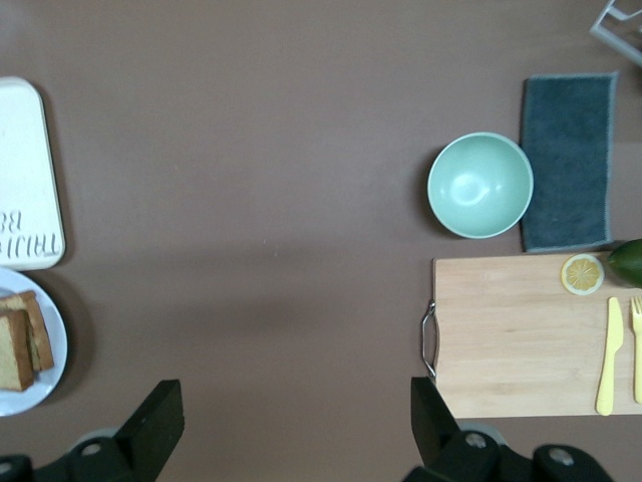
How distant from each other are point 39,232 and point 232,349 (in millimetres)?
327

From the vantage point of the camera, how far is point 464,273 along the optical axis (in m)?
0.545

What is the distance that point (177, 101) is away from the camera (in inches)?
21.22

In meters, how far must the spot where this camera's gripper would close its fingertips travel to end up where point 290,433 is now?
0.478

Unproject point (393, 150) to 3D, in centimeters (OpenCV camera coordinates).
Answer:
(9.8, -12.9, 54.0)

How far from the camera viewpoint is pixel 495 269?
0.544 meters

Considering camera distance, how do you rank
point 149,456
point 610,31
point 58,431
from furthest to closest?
point 58,431 > point 610,31 > point 149,456

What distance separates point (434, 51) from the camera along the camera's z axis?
20.72 inches

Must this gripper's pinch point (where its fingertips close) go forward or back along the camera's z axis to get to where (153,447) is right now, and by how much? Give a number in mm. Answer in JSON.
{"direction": "back", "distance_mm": 40}

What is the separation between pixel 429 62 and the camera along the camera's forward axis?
0.528 m

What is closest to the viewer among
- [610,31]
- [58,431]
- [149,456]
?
[149,456]

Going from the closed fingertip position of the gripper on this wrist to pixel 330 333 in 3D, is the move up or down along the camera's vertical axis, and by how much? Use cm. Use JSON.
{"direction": "down", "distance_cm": 7.3}

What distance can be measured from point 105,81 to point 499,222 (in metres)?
0.572

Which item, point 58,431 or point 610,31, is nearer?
point 610,31

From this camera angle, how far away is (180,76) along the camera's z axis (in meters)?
0.536

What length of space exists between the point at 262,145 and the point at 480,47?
327 mm

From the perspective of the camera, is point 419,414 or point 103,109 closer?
point 419,414

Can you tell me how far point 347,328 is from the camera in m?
0.565

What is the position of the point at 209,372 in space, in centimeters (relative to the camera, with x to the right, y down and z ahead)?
(-17.0, 19.3, 57.6)

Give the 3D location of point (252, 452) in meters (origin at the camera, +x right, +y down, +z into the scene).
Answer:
(-0.108, 0.319, 0.586)

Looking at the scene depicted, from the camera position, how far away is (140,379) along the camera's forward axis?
579mm

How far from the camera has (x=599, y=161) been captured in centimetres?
53.4

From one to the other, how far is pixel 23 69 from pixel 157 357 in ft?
1.476

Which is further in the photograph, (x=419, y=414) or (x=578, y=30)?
(x=578, y=30)

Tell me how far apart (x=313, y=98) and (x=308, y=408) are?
44.7 cm

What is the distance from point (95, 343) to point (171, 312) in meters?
0.127

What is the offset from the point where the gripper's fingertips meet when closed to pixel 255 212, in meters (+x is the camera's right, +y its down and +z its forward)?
(-0.086, -0.103, 0.388)
